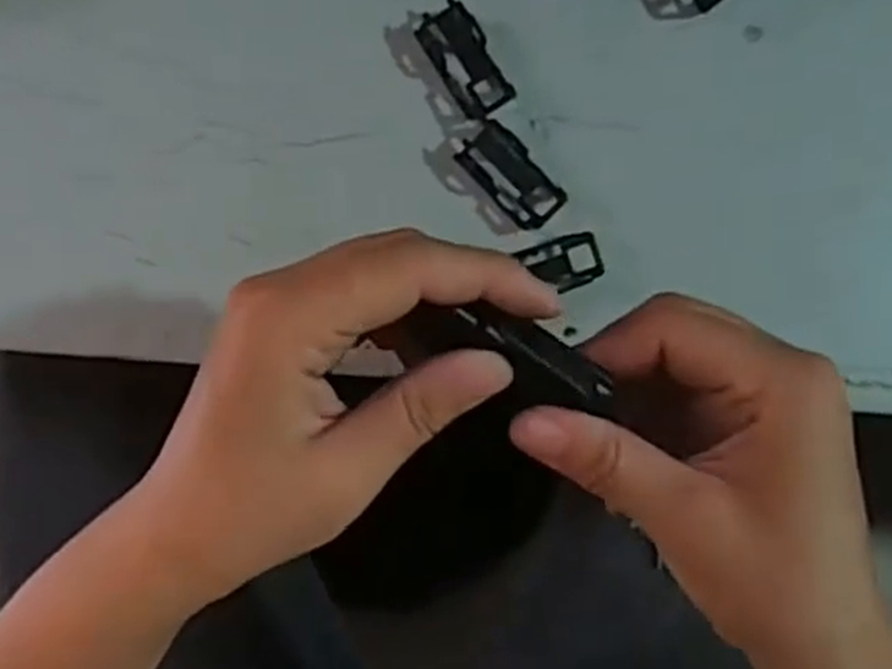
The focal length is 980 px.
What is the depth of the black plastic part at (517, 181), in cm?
34.5
